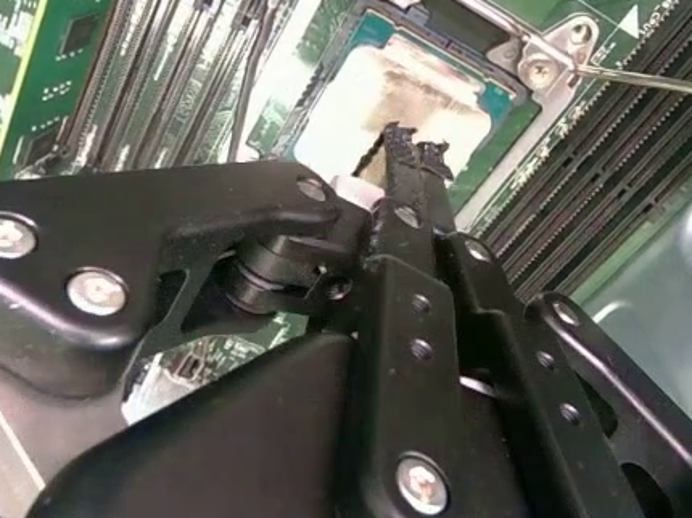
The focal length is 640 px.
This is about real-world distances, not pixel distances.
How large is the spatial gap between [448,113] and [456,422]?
0.108 metres

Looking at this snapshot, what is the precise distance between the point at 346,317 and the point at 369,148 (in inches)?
3.34

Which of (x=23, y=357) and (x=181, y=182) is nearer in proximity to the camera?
(x=23, y=357)

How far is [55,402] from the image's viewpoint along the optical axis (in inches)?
2.64

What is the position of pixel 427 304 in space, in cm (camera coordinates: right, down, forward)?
(1.2, 0.7, 9.3)

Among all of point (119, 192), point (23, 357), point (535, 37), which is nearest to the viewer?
point (23, 357)

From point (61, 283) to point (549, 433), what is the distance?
0.060m

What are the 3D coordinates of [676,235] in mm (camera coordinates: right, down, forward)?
(99, -7, 189)

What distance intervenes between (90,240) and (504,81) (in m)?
0.120

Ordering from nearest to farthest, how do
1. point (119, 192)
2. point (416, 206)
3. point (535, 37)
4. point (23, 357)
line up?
point (23, 357)
point (119, 192)
point (416, 206)
point (535, 37)

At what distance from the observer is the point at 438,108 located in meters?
0.164

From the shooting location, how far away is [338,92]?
0.533 feet

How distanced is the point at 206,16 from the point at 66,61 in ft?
0.116

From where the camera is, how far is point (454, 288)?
116mm

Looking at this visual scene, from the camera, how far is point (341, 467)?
6.7cm

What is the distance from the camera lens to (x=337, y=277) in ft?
0.372

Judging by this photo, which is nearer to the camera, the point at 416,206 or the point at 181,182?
the point at 181,182

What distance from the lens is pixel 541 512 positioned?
7.5cm

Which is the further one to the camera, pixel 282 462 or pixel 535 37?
pixel 535 37

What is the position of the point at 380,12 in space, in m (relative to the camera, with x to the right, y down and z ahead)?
(0.009, -0.061, 0.153)

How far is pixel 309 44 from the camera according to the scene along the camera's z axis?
0.161 m

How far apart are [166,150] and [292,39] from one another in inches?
1.97

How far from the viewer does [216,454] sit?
0.208 ft
